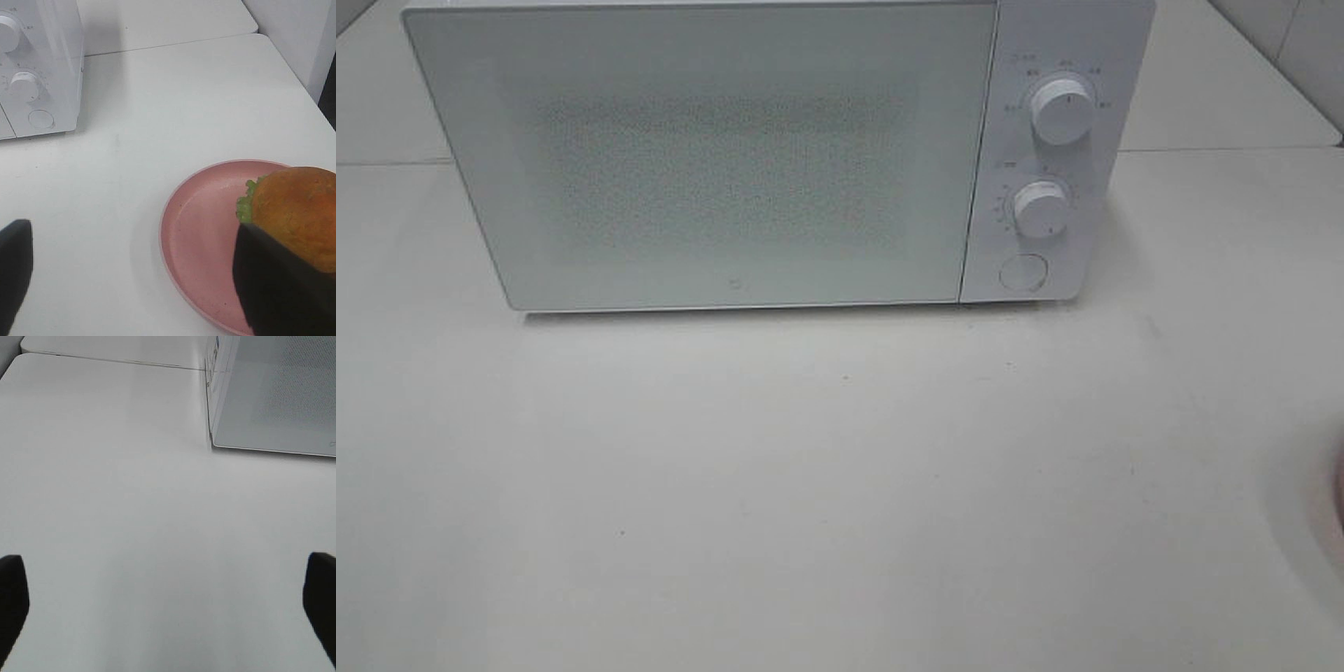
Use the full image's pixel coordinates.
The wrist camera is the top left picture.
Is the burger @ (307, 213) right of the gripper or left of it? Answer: Right.
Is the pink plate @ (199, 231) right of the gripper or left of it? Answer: Right.
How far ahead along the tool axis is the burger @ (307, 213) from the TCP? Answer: 5.3 in.
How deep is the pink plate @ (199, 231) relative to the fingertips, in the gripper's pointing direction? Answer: 9.1 in.
